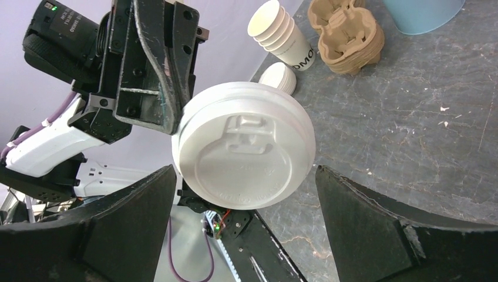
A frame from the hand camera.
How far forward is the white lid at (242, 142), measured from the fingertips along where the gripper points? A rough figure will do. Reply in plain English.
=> The approach-axis offset between the TCP and the white lid at (242, 142) is 9mm.
